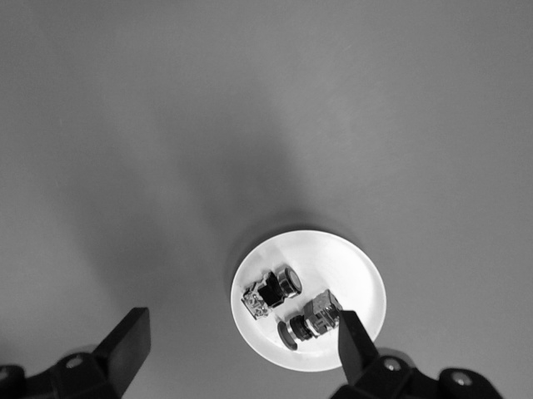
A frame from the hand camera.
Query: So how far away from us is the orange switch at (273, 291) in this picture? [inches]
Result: Its depth is about 15 in.
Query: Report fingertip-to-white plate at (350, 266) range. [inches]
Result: My estimate: 10 in.
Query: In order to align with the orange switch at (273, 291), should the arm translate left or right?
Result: It's right for the orange switch at (273, 291).
